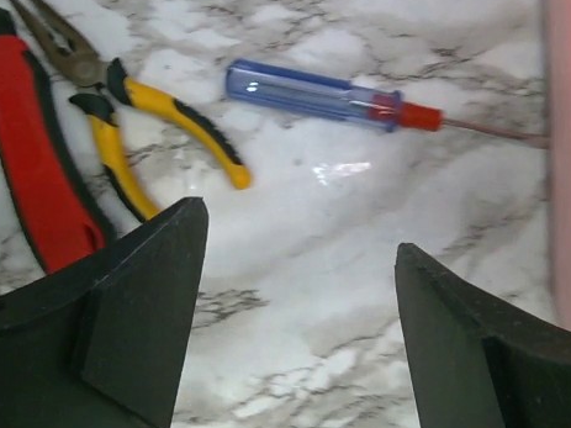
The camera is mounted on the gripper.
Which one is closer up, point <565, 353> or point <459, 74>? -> It looks like point <565, 353> is nearer.
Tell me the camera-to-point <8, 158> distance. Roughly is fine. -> It's roughly 10 inches from the lens.
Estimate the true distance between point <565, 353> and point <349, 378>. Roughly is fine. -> Best guess: 9 inches.
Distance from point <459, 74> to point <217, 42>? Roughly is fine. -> About 6 inches apart.
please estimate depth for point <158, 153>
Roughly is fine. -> 11 inches, roughly.
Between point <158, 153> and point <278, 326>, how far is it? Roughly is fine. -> Estimated: 5 inches.
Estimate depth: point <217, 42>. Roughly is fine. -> 11 inches, roughly.
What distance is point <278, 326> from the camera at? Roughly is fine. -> Looks like 11 inches.
